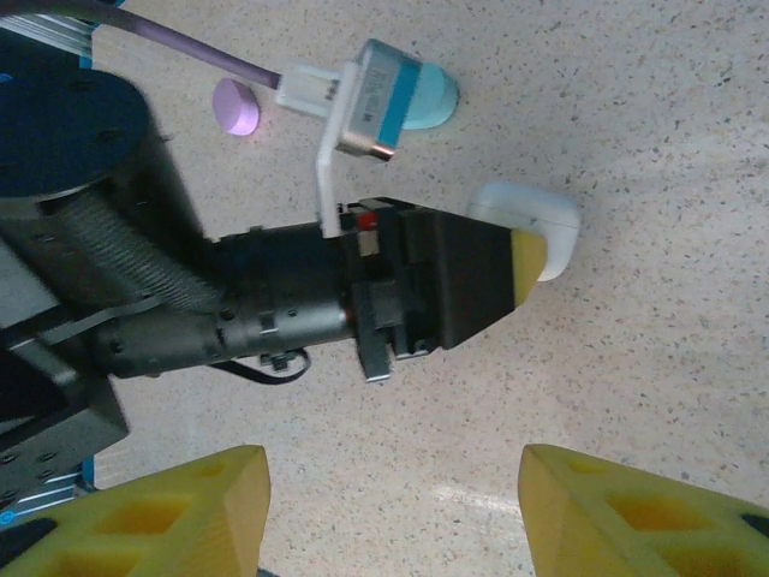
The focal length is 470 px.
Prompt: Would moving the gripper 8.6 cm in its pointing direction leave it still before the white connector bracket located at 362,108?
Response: yes

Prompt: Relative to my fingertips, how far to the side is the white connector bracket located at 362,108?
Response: left: 0.4 in

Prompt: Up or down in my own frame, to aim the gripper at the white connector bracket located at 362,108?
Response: up

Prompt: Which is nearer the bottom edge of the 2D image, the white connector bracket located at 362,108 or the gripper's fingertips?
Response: the gripper's fingertips

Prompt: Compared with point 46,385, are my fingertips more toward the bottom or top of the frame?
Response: bottom

